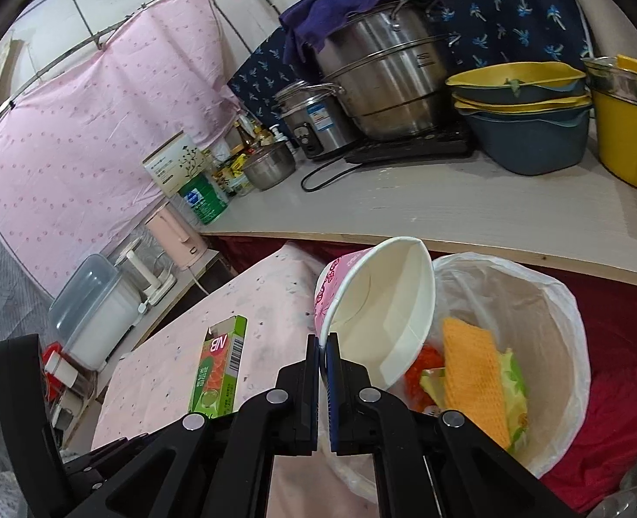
Q: Say the depth of point [281, 350]. Answer in metres. Just the number.
A: 0.317
Q: Which of these is closer to the viewer: point [293, 457] or point [207, 224]?
A: point [293, 457]
Q: Point [294, 296] — depth? Answer in metres. Just the number.
A: 0.390
Q: Report the point-to-point distance between point [281, 350] and point [293, 457]. Answer in metres. Just the number.
A: 0.140
Q: So how far away from us is point [477, 190] in this picture? Answer in metres. Just the number.
A: 0.314
Q: Identify the one closer to the camera: point [203, 67] or point [169, 384].
A: point [169, 384]
